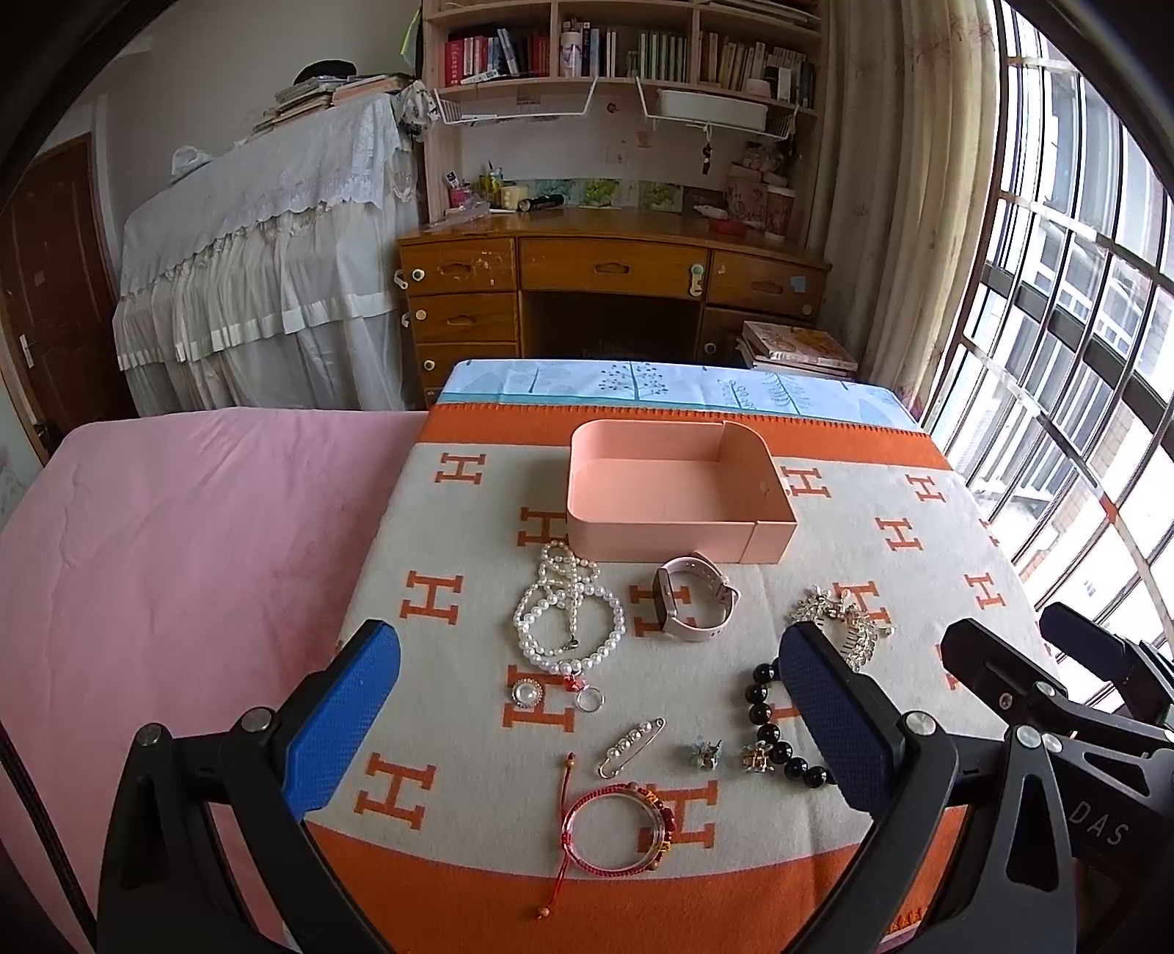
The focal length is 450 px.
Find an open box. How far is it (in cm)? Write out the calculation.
Location: (661, 492)
Edge pixels: (567, 490), (789, 493)
Span in the image = sqrt((789 - 567)^2 + (493 - 490)^2) = 222 px
Actual span: about 19.3 cm
Depth = focal length * actual span / span in the image = 450 * 19.3 / 222 = 39.1 cm
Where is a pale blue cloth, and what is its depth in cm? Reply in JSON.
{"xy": [661, 382], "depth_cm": 55.8}
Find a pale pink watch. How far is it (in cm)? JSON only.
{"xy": [694, 599], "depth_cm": 32.8}
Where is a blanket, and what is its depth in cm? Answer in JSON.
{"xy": [470, 558], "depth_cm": 35.4}
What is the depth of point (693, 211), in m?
1.351
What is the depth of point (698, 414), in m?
0.502
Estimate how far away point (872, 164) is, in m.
0.708
